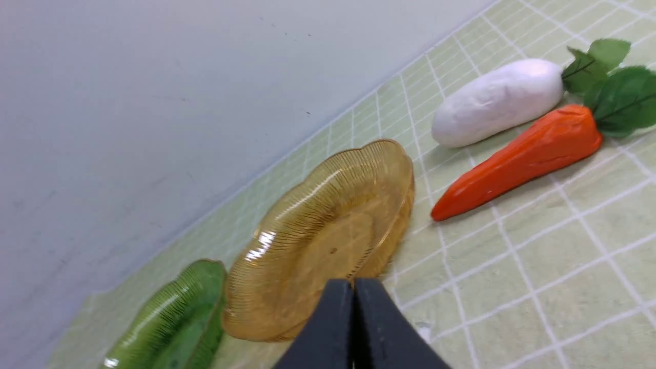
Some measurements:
(1) The point at <623, 128> closer than the point at <68, 20>? True or false?
Solution: true
(2) Which object, the point at <377, 181> or the point at <142, 151>, has more distance to the camera?
Solution: the point at <142, 151>
(3) For this image, determine the depth of the point at <22, 340>. (in cm)
Solution: 116.2 cm
(4) Camera-to-point at <33, 289> range in cm?
Solution: 105.8 cm
(5) I'm wondering how far the point at <33, 289> is from the point at <377, 181>. (in cm)
Solution: 94.8 cm
(6) Say the depth of the point at <493, 330>. (in cm)
Solution: 28.9 cm
